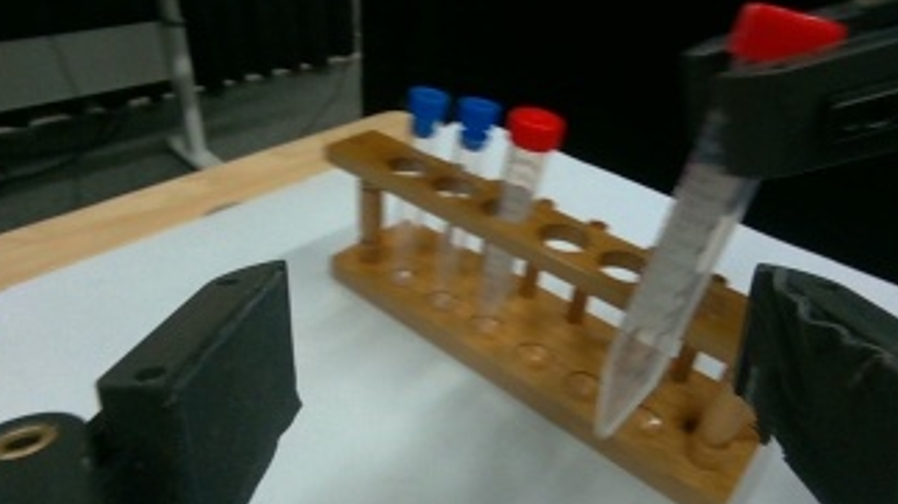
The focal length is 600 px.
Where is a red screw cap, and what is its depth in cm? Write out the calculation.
Position in the image: (777, 34)
Edges: (735, 27), (821, 48)
Apparent size = √((821 − 735)² + (48 − 27)²) = 89 px
True size ≈ 1.7 cm
Distance = focal length × true size / apparent size = 600 × 1.7 / 89 = 11.5 cm
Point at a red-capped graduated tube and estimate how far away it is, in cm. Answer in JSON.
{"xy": [536, 123], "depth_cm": 23.8}
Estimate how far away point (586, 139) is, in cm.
112.6
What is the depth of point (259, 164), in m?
0.511
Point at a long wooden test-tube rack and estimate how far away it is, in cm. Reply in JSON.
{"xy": [685, 441], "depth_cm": 26.4}
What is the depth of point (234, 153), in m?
1.825
